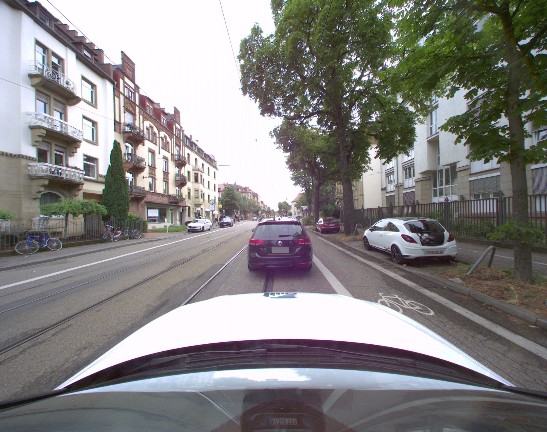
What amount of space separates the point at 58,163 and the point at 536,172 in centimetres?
3271

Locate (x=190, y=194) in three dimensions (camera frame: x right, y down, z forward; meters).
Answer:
(-17.18, -3.97, 40.44)

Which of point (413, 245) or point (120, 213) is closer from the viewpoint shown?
point (413, 245)

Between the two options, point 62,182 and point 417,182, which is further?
point 417,182

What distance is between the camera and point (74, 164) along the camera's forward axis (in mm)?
17165

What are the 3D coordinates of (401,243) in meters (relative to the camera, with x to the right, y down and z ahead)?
(3.90, 0.90, 6.43)

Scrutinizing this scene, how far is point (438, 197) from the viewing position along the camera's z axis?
19.5 metres

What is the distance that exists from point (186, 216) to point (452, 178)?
38.8 meters

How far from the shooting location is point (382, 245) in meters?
7.69

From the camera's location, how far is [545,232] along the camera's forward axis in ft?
23.0

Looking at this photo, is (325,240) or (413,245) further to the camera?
(325,240)

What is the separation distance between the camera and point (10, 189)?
13.3m

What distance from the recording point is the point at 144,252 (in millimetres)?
9446

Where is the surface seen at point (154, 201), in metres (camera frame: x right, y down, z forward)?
(-17.15, -1.80, 28.61)

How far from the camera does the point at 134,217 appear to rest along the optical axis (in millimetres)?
21532

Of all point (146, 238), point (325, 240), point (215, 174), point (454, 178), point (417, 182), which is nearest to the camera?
point (325, 240)

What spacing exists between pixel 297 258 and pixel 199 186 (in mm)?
41445

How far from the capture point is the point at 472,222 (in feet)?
31.5

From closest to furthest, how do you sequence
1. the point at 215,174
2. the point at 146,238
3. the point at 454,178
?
the point at 146,238 < the point at 454,178 < the point at 215,174

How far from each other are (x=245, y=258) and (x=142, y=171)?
24.5 metres

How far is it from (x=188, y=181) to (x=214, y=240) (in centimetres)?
3002

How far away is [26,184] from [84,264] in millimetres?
12665

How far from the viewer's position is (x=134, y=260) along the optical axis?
304 inches
